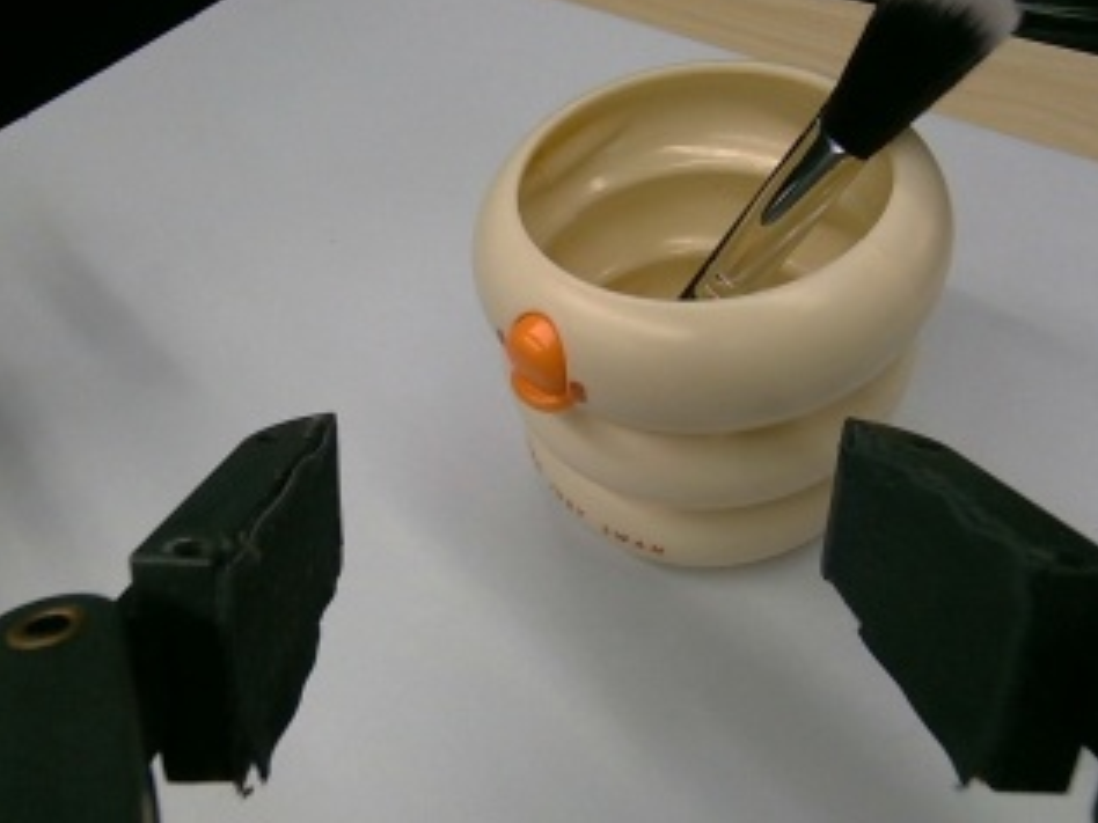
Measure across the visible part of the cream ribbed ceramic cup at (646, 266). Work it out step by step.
Physical size: about 10.3 cm
Edges: (496, 177), (890, 411)
Apparent size = sqrt((890 - 496)^2 + (411 - 177)^2) = 458 px
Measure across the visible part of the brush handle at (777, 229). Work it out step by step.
Physical size: about 1.4 cm
Edges: (749, 207), (798, 245)
Apparent size = sqrt((798 - 749)^2 + (245 - 207)^2) = 62 px
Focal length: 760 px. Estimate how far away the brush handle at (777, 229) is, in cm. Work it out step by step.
Distance = focal length * physical size / apparent size = 760 * 1.4 / 62 = 17.2 cm
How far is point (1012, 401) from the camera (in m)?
0.220
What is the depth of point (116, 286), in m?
0.350
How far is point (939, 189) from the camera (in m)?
0.150
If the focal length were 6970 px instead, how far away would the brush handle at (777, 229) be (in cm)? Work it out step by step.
Distance = focal length * physical size / apparent size = 6970 * 1.4 / 62 = 157.4 cm
